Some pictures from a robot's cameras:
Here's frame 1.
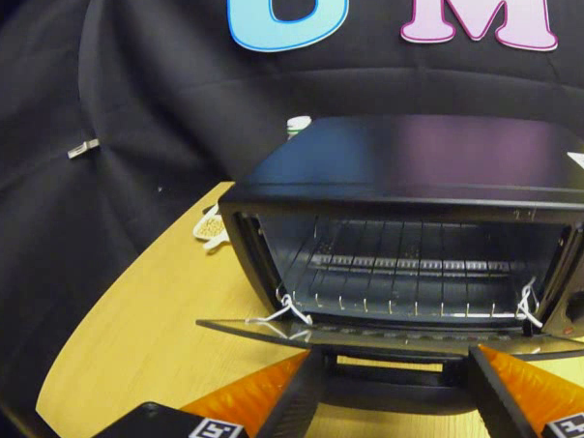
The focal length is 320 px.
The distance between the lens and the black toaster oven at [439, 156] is 22.9 centimeters.
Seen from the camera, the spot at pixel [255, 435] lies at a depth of 7.6 centimeters.
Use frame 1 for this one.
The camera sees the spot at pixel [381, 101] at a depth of 65.9 centimeters.
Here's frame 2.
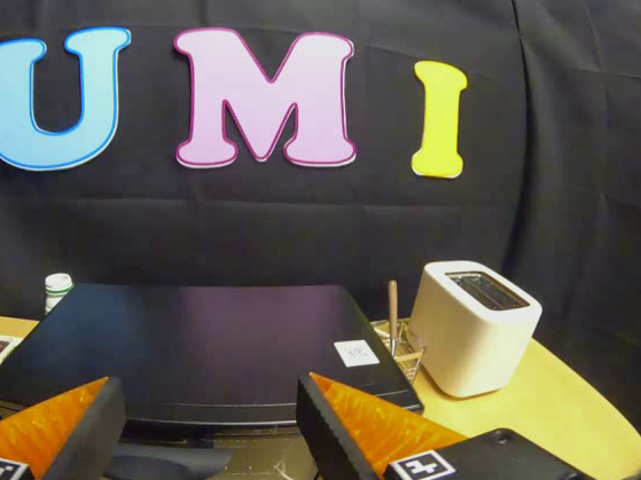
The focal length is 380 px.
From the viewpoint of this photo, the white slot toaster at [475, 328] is 46.7 centimeters away.
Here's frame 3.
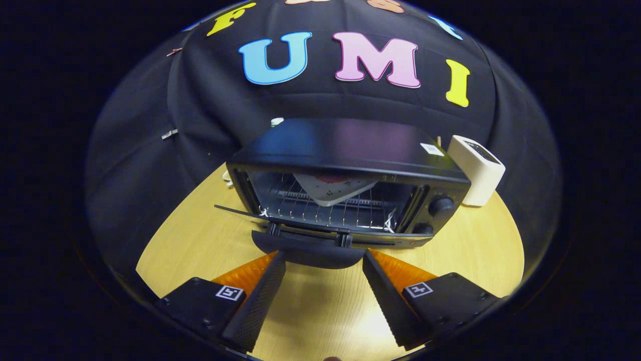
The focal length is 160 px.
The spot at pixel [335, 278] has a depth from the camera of 22.6 centimeters.
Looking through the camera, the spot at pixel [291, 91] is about 59.7 centimeters away.
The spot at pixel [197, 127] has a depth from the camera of 61.2 centimeters.
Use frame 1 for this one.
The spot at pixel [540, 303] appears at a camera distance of 20.1 centimeters.
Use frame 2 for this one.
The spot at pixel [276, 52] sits 67.2 centimeters from the camera.
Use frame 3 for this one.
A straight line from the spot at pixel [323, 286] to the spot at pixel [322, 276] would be 2.0 centimeters long.
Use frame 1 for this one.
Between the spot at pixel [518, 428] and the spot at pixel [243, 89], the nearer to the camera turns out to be the spot at pixel [518, 428].
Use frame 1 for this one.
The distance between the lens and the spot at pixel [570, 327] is 19.4 centimeters.
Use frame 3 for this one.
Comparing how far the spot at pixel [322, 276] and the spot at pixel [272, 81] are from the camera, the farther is the spot at pixel [272, 81].
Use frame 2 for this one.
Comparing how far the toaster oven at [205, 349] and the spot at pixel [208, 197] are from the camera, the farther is the spot at pixel [208, 197].
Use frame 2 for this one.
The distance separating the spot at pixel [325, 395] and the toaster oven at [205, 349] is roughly 18.7 centimeters.
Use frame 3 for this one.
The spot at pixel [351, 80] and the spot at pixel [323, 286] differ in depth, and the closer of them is the spot at pixel [323, 286].
